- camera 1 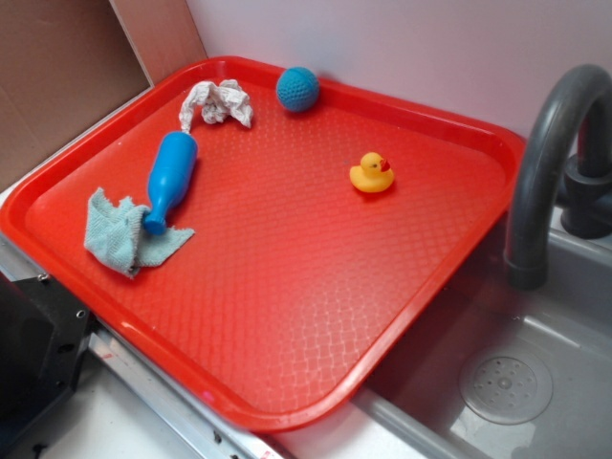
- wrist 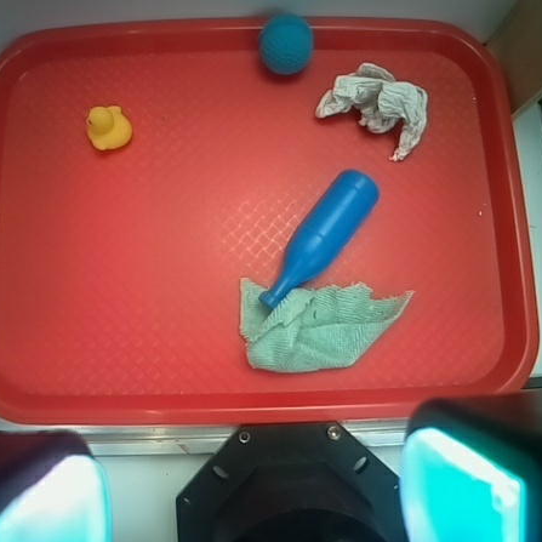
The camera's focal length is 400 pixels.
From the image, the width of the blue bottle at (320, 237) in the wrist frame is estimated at 0.032 m.
